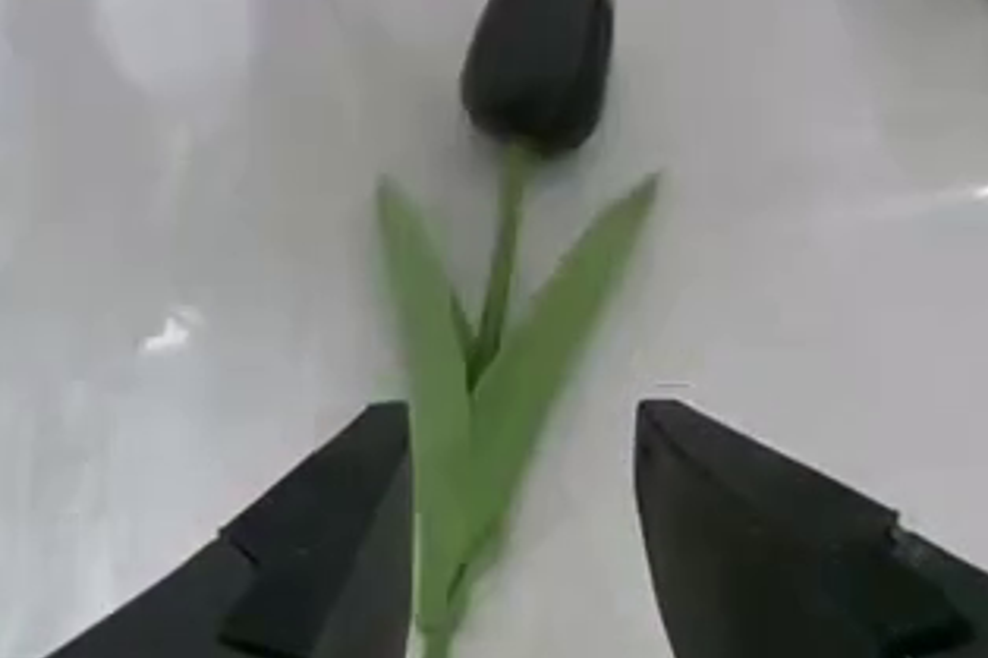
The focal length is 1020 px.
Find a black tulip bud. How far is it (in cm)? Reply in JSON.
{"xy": [536, 64], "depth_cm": 22.3}
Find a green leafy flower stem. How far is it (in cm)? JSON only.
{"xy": [473, 410], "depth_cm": 19.8}
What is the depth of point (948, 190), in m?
0.239
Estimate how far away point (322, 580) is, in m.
0.068
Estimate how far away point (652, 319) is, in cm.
22.2
